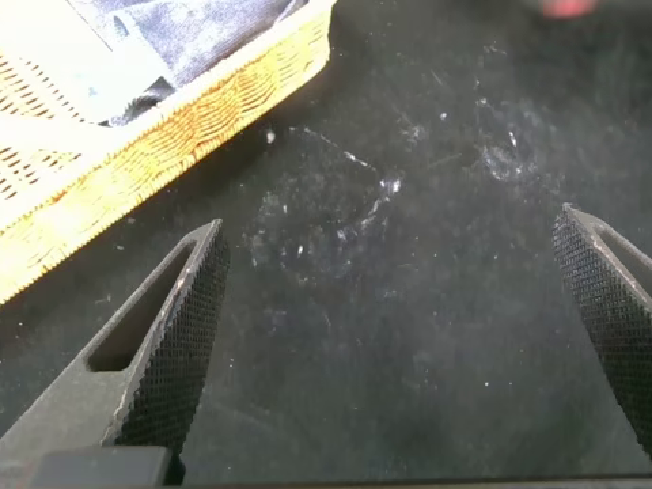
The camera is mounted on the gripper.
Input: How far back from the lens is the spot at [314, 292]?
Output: 27.6 centimetres
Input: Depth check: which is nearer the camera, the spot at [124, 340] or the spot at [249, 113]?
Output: the spot at [124, 340]
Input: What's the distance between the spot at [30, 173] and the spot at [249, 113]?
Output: 13.4 centimetres
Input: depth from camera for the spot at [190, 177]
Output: 28.7 centimetres
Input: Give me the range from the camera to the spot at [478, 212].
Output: 30.0 centimetres
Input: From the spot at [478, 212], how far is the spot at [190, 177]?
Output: 19.5 centimetres
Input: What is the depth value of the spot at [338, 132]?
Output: 30.5 centimetres
